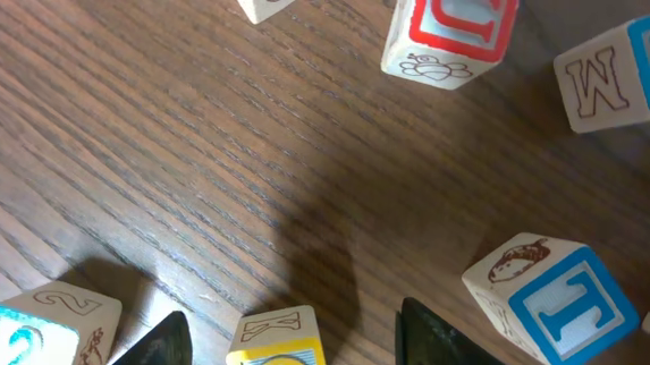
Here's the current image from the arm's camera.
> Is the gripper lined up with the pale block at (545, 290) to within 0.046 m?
No.
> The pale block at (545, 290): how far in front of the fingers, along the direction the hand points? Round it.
Approximately 0.02 m.
